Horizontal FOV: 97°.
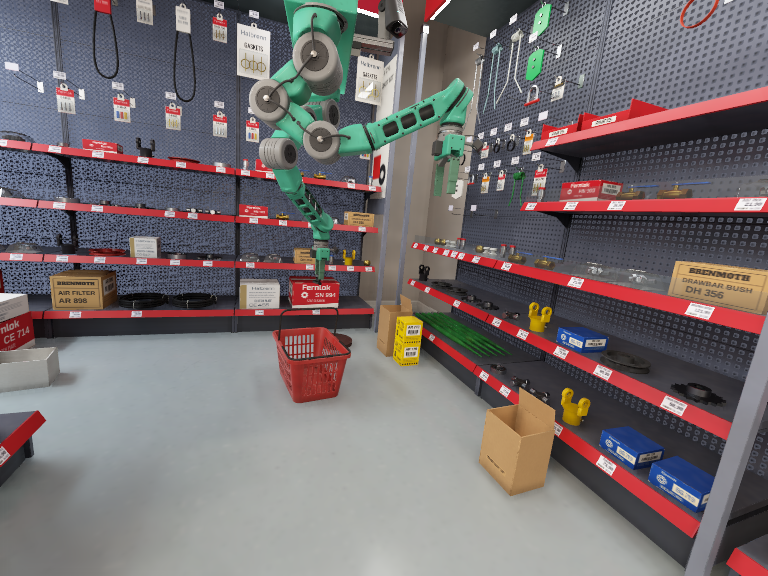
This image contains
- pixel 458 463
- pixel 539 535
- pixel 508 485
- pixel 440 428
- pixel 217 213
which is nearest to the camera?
pixel 539 535

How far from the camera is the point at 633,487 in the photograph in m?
1.006

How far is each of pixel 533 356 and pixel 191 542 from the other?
1.729 metres

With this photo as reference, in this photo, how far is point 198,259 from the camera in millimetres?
2256

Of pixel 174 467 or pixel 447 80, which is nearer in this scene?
pixel 174 467

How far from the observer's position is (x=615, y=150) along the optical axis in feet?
4.871

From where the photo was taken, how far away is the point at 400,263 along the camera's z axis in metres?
2.532

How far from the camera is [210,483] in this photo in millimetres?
1080

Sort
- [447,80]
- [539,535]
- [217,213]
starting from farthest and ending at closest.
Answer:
1. [447,80]
2. [217,213]
3. [539,535]

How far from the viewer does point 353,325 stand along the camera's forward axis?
2678 mm

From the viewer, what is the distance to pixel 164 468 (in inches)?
44.23

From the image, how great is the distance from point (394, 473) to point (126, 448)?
0.943 m

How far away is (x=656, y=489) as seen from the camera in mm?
972

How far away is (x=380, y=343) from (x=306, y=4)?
5.937 ft

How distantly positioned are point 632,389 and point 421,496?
28.91 inches

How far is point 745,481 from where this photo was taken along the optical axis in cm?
104.0

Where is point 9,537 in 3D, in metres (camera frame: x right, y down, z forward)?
(-0.940, 0.626, 0.858)

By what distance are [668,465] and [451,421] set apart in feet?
2.505

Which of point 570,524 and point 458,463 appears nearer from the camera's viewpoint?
point 570,524

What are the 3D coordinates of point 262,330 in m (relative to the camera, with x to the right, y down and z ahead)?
(-0.868, 0.304, 2.444)

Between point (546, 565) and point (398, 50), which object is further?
point (398, 50)

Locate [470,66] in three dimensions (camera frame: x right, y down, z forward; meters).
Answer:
(0.671, -1.719, 2.653)

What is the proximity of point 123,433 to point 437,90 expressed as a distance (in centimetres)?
325.5
